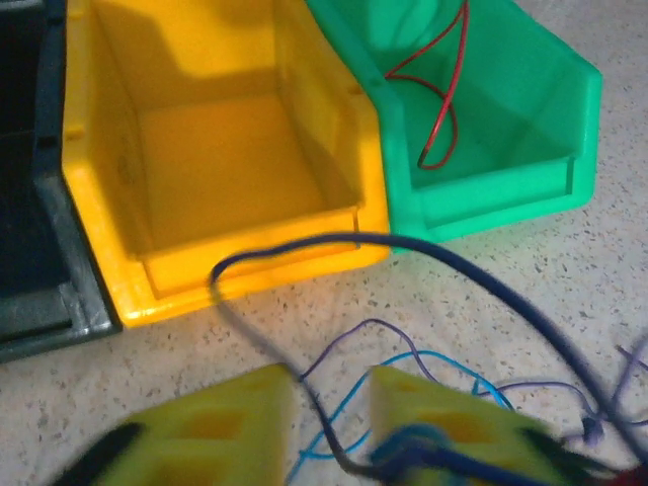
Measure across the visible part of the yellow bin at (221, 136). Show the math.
Real size ~ 12.3 cm
Opposite edges: (66, 179), (349, 73)
Size in pixels = sqrt((349 - 66)**2 + (179 - 73)**2) = 302 px
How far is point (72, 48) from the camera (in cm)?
17.8
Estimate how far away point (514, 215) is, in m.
0.201
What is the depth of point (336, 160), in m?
0.197
